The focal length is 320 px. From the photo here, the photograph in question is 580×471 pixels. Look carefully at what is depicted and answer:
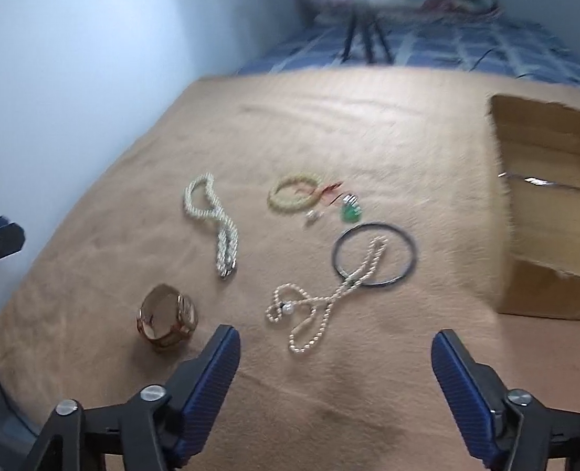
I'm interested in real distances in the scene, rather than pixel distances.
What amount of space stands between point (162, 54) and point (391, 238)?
651 millimetres

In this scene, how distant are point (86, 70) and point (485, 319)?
0.69m

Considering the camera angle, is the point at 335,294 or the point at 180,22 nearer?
the point at 335,294

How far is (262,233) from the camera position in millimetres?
317

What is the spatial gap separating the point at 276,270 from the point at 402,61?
599 mm

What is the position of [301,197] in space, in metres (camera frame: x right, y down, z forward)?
(0.012, -0.039, 0.339)

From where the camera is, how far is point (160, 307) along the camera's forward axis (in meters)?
0.29

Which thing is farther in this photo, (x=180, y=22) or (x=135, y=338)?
(x=180, y=22)

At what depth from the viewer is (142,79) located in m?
0.58

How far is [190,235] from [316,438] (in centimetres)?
24.5

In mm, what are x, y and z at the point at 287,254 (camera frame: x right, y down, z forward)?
(-2, 17, 291)

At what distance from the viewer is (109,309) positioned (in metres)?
0.30

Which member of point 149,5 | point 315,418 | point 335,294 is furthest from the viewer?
point 149,5

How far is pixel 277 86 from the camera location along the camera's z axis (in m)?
0.59

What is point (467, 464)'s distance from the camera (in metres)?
0.14

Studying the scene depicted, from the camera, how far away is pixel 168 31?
1.956 ft

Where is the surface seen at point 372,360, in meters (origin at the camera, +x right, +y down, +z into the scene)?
(0.056, 0.086, 0.206)

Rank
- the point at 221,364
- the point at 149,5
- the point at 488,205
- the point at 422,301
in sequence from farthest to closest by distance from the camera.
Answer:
the point at 149,5, the point at 488,205, the point at 422,301, the point at 221,364

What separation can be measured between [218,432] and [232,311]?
0.333 ft

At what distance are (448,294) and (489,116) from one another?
0.19 m

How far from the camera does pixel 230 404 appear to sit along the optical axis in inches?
8.24

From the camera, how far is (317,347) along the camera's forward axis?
0.22m

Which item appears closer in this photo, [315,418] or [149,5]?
[315,418]
